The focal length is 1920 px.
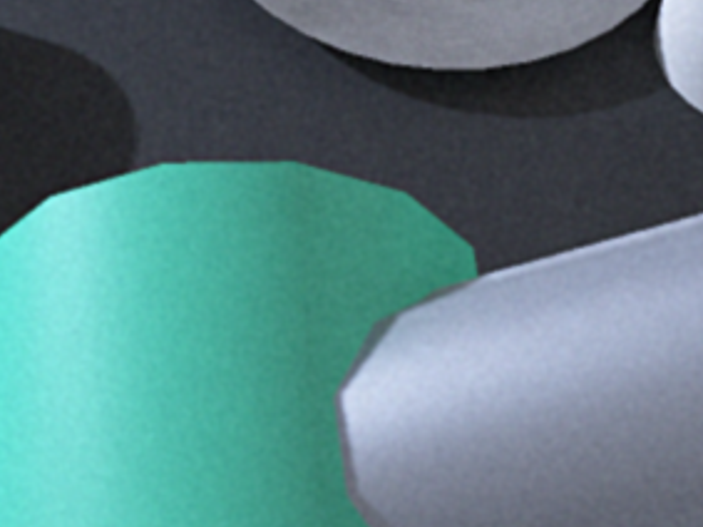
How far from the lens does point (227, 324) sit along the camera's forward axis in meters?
0.284

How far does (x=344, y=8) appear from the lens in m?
0.821

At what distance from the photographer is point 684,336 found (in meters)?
0.270

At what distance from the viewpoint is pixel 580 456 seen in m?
0.267

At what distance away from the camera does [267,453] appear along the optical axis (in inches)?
10.74

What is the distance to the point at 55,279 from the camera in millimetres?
296

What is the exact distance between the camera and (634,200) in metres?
0.790
